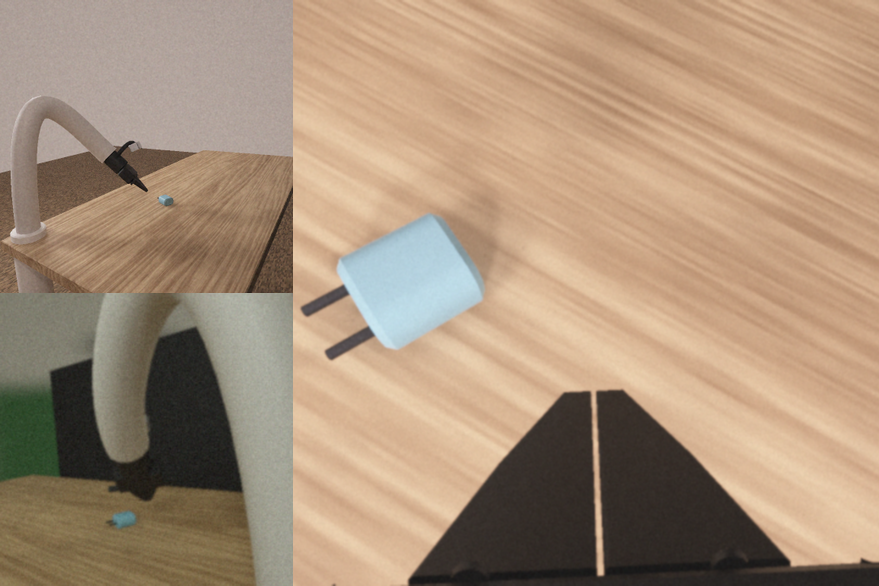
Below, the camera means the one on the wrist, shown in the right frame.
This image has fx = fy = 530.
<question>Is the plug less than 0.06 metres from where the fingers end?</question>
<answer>No</answer>
